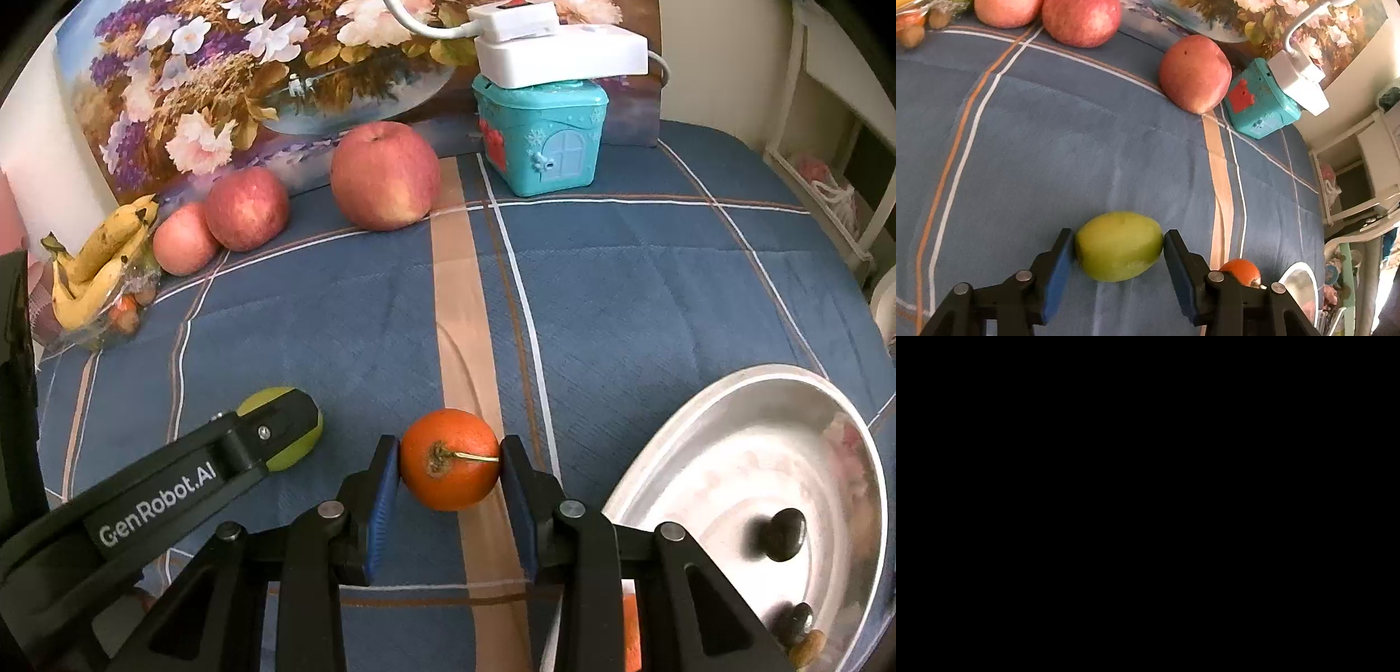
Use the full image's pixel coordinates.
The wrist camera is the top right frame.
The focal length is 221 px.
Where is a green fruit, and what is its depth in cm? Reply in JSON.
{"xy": [1119, 251], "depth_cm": 10.0}
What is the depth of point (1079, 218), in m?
0.133
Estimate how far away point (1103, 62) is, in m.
0.191
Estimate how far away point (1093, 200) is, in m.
0.141
